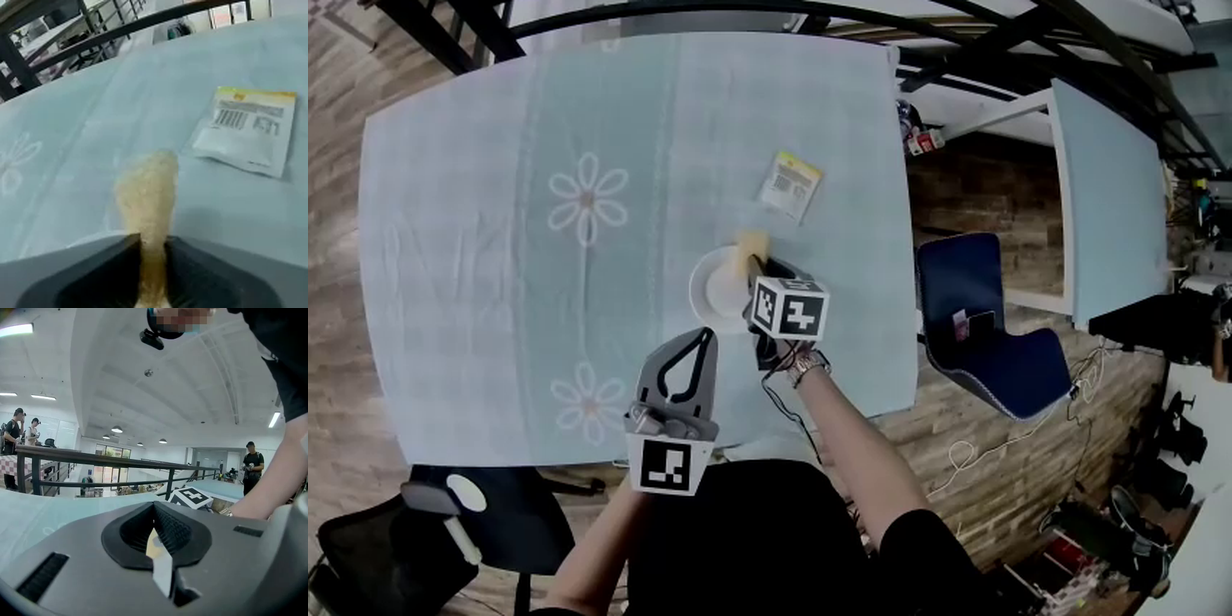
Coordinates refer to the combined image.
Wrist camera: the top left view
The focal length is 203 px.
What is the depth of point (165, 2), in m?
5.054
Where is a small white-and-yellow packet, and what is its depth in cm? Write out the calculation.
Location: (245, 129)
Endpoints: (204, 121), (291, 136)
Size in the image = sqrt((291 - 204)^2 + (136 - 121)^2) = 88 px
True size ≈ 8.7 cm
Distance = focal length * true size / size in the image = 203 * 8.7 / 88 = 20.1 cm
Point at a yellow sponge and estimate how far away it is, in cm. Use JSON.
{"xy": [148, 192], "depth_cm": 10.3}
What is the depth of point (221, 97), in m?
0.233
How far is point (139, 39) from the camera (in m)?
3.005
